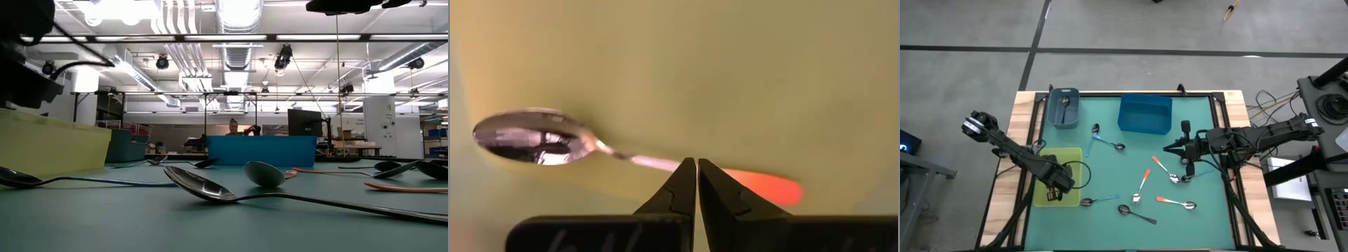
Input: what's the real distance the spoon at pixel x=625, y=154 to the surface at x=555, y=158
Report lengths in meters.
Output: 0.035
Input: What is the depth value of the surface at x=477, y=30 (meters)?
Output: 0.103
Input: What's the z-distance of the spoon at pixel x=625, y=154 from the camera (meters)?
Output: 0.128
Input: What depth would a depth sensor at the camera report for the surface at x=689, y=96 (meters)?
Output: 0.112
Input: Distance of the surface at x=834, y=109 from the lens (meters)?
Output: 0.108
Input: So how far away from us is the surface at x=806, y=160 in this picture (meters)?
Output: 0.123
